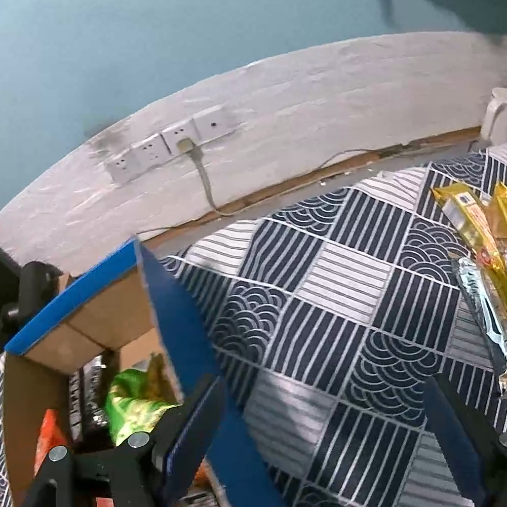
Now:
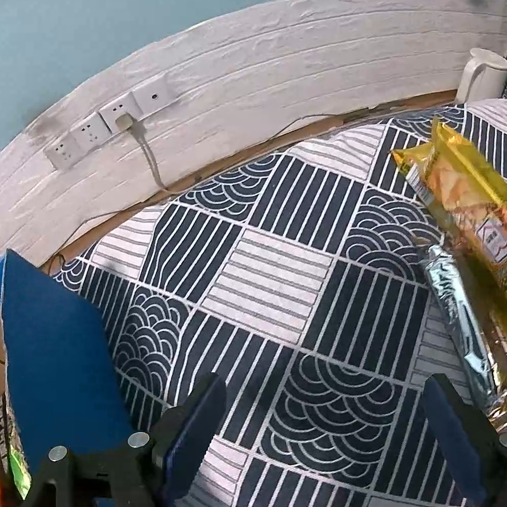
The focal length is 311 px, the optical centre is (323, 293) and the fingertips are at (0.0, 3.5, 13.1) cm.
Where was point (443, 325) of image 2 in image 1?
[470, 314]
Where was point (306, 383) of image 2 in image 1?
[375, 350]
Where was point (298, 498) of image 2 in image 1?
[370, 434]
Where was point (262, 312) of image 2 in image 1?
[342, 301]
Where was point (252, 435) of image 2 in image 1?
[338, 386]
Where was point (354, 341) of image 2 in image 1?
[408, 323]
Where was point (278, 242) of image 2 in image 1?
[352, 253]
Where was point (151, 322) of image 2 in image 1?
[251, 307]
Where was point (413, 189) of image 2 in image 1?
[447, 218]
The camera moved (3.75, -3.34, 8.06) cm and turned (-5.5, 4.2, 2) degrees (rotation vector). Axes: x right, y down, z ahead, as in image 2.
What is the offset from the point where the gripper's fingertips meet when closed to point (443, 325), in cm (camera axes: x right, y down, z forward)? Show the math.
Match in image 1: (470, 314)
Lens distortion: significant, but it mostly cancels in the depth
Corrected for the turn = (470, 314) rotated by (5.5, -4.2, -2) degrees = (443, 279)
Disparity in y = 279 - 325 = -46 px
Pixels from centre = 279 - 293 = -14 px
Depth = (focal length × move down - pixels from centre × move ahead) / disparity = (311 × (-3.34) - (-14) × 8.06) / (-46) = (-1038.74 - (-112.84)) / (-46) = -925.9 / (-46) = 20.1 cm
Right of the camera ≈ 8.3 cm
Down from the camera ≈ 2.2 cm
Offset = (right, down, depth) - fingertips = (8.3, 2.2, 20.1) - (0.0, 3.5, 13.1) = (8.3, -1.3, 7.0) cm
Would the fingertips close on that exact spot? no
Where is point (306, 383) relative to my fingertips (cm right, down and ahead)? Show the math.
Match in image 1: (375, 350)
Lens distortion: small
Corrected for the turn = (375, 350) rotated by (5.5, -4.2, -2) degrees = (353, 318)
Disparity in y = 318 - 383 = -65 px
Pixels from centre = 318 - 293 = 25 px
Depth = (focal length × move down - pixels from centre × move ahead) / disparity = (311 × (-3.34) - 25 × 8.06) / (-65) = (-1038.74 - 201.5) / (-65) = -1240.24 / (-65) = 19.1 cm
Right of the camera ≈ -1.1 cm
Down from the camera ≈ 5.7 cm
Offset = (right, down, depth) - fingertips = (-1.1, 5.7, 19.1) - (0.0, 3.5, 13.1) = (-1.1, 2.2, 6.0) cm
Would the fingertips close on that exact spot? no
